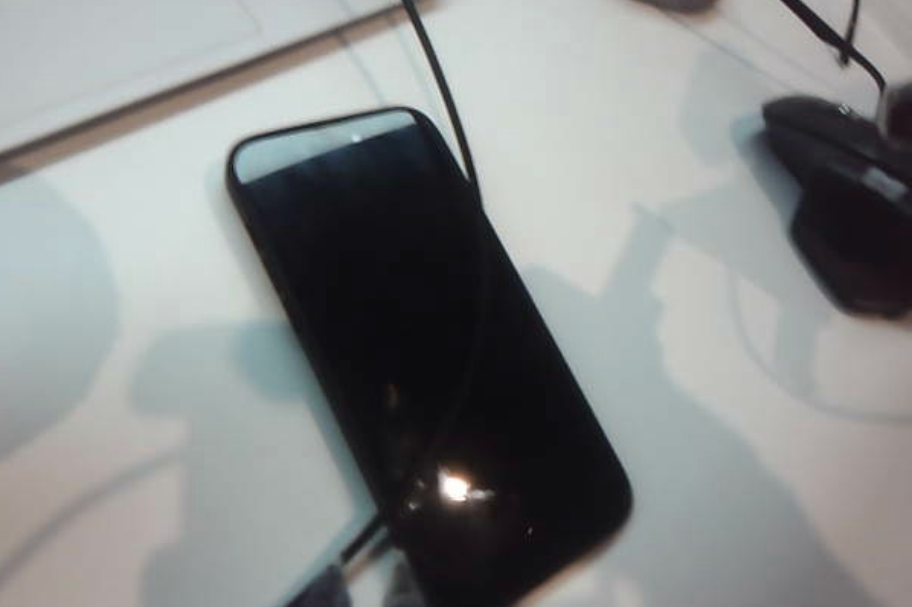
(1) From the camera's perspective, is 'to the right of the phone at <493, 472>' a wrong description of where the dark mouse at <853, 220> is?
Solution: no
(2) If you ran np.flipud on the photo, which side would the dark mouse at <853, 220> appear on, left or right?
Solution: right
